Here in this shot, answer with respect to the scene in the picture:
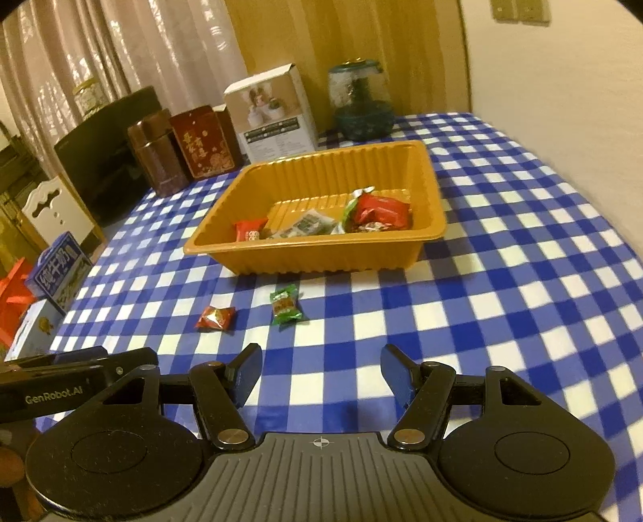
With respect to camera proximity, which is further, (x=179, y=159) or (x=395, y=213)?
(x=179, y=159)

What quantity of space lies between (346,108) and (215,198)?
30.2 centimetres

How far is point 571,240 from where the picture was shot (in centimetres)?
25.8

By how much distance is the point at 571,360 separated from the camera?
17.5 cm

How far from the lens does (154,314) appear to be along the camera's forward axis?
338mm

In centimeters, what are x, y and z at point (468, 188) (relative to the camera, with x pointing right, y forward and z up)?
(20.5, 36.9, 12.3)

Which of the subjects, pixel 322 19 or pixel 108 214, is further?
pixel 108 214

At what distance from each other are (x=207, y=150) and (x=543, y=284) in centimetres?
62.6

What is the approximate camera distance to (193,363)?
0.893ft

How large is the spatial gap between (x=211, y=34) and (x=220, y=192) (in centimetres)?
114.4

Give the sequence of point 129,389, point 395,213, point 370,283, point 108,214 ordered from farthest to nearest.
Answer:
point 108,214 → point 395,213 → point 370,283 → point 129,389

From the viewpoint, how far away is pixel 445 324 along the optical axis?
0.786 feet

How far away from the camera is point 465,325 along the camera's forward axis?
0.763 ft

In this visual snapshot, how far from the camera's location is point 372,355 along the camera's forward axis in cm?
23.7

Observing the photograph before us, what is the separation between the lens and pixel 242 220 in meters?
0.39

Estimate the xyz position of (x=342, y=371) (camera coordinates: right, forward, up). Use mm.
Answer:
(17, 233, -75)

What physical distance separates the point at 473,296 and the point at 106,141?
975 millimetres

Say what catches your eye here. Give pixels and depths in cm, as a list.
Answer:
- red candy (216, 317): 29.0 cm
- orange tray (436, 201): 25.9 cm
- green candy (286, 308): 27.8 cm
